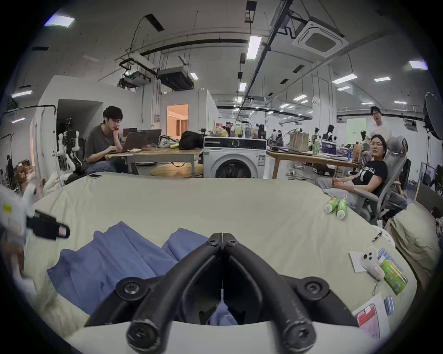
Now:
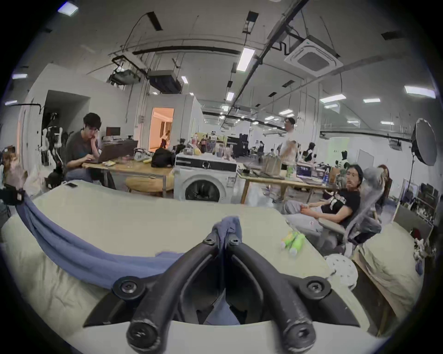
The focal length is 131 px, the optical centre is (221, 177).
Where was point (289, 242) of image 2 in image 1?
[335, 206]
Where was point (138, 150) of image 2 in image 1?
[163, 136]
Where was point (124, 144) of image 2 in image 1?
[148, 132]
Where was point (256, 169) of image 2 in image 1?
[283, 148]
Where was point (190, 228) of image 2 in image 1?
[234, 198]
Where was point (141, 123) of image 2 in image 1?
[157, 122]
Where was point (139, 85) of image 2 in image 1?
[151, 85]
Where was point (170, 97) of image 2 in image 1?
[183, 94]
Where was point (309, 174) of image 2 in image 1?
[334, 152]
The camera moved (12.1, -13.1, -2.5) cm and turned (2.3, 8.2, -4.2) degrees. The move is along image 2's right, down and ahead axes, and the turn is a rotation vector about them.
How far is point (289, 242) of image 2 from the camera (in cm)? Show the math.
Same point in image 1: (335, 206)
Lens distortion: too large to triangulate
Depth by eye: about 54.8 cm
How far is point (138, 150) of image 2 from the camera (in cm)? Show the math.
Same point in image 1: (163, 136)
Lens distortion: too large to triangulate
Depth by eye: about 122.5 cm
